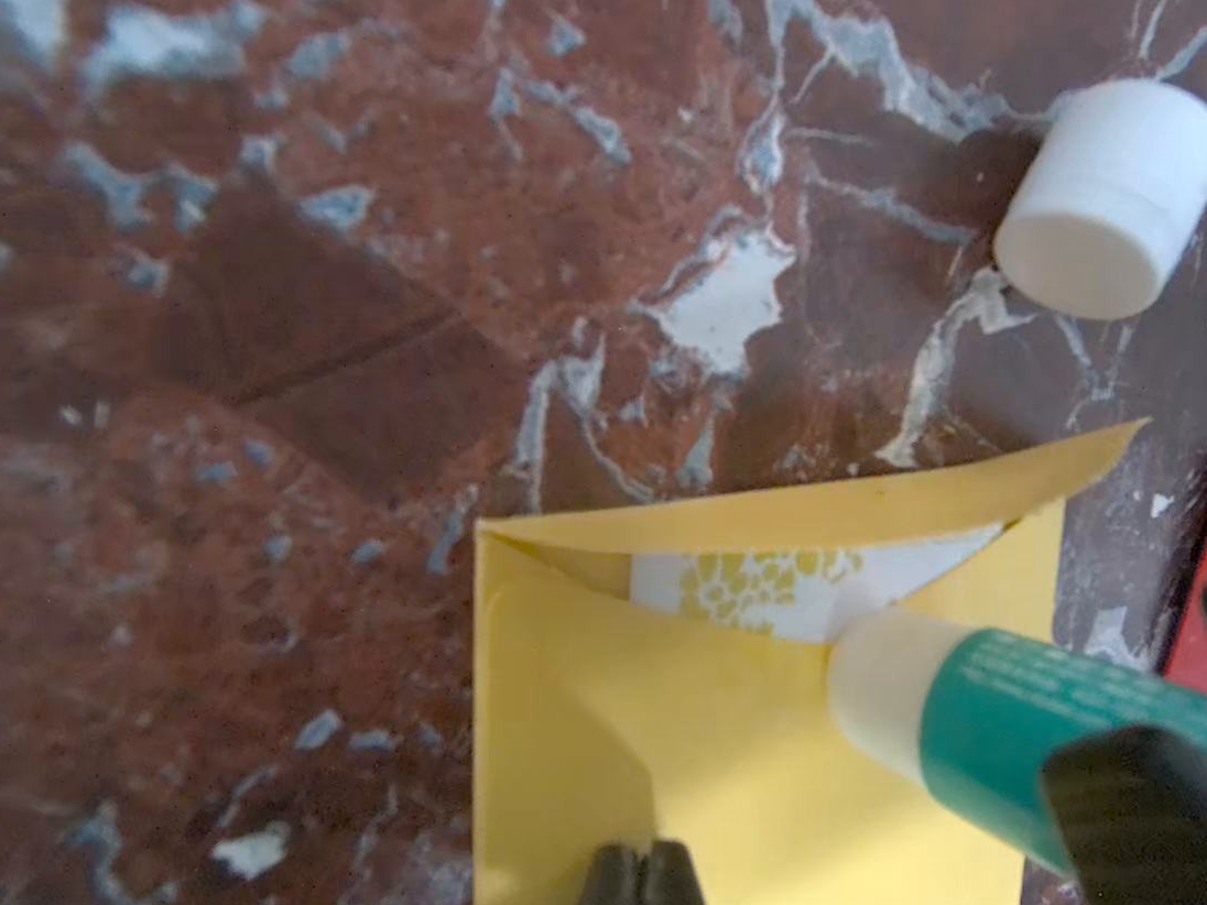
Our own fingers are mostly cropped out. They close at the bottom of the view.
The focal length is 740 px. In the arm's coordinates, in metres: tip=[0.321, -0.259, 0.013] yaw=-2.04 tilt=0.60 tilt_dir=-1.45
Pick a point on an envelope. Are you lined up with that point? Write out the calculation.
Envelope: pixel (747, 833)
Going straight down, the gripper lands at: (624, 860)
Error right in the picture ≈ 0.020 m
Error up in the picture ≈ -0.001 m
Picture right, in the arm's axes = (cos(yaw), sin(yaw)) = (cos(-2.04), sin(-2.04)) = (-0.452, -0.892)
Picture up, in the arm's axes = (-sin(yaw), cos(yaw)) = (0.892, -0.452)
Move = error right × picture right + error up × picture up = 0.020 × (-0.452, -0.892) + (-0.001) × (0.892, -0.452) = (-0.010, -0.017) m
Target = tip + move = (0.321, -0.259) + (-0.010, -0.017) = (0.311, -0.276) m
Distance to move = √((-0.010)² + (-0.017)²) = 0.01972 m
Lined up (within 0.02 m)? 0.01972 < 0.02, so yes
